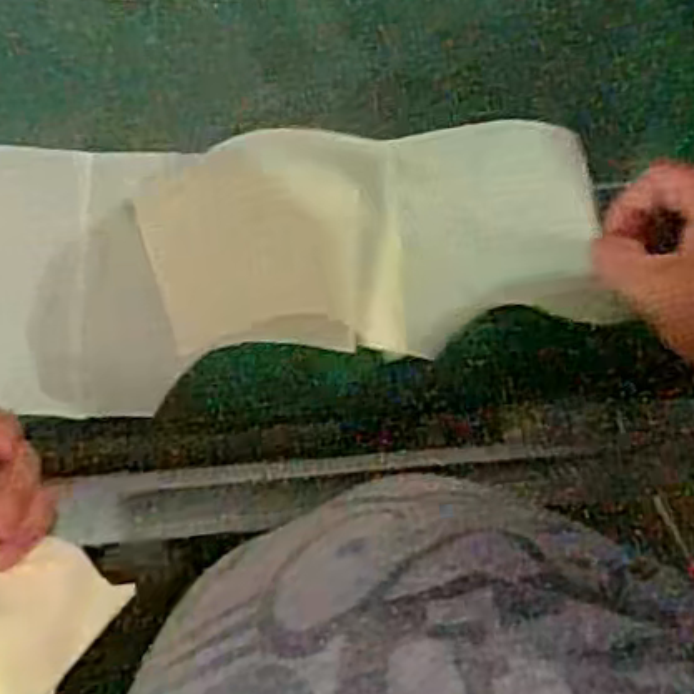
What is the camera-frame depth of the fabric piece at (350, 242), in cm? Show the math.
Edges: (141, 245), (599, 233)
True size across the view ≈ 25.5 cm
Size in the image = sqrt((599 - 141)^2 + (245 - 233)^2) = 458 px
Focal length ≈ 970 px
Distance from the camera = focal length * true size / size in the image = 970 * 25.5 / 458 = 54.0 cm
